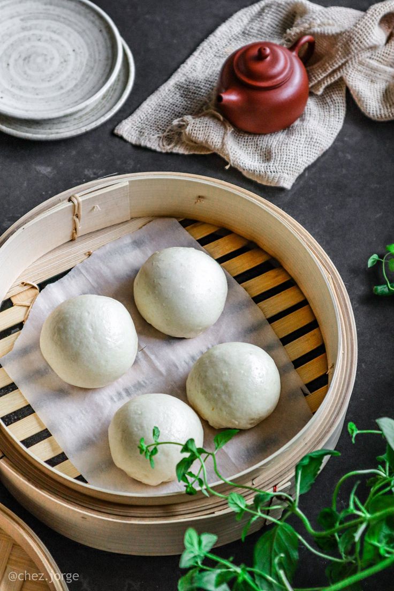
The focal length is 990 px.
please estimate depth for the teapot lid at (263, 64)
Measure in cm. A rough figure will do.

~94 cm

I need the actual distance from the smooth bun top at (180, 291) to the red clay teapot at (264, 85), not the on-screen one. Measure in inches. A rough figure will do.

~9 in

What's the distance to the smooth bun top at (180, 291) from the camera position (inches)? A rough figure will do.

~33 in

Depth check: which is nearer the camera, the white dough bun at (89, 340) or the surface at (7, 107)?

The white dough bun at (89, 340)

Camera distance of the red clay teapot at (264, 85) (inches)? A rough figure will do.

~37 in

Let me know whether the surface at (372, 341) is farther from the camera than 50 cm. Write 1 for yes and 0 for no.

1

